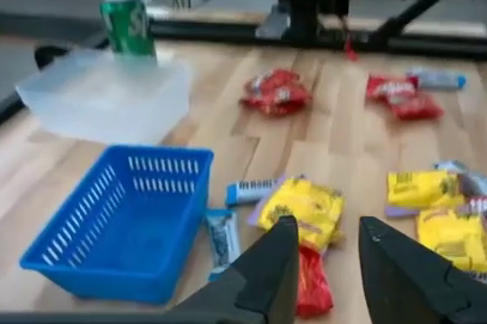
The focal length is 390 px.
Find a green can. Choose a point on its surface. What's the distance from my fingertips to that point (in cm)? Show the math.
Where the fingertips would meet: at (330, 232), depth: about 11.0 cm
Green can: at (128, 24), depth: about 58.1 cm
Forward = object depth - fingertip depth = 58.1 - 11.0 = 47.1 cm
Right of the fingertips: about -26.0 cm
Down from the fingertips: about -23.1 cm
Straight-line distance = sqrt(forward^2 + right^2 + down^2) = sqrt(47.1^2 + (-26.0)^2 + (-23.1)^2) = 58.5 cm
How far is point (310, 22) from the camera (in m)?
0.687
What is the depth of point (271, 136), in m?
0.503
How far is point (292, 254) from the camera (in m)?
0.082
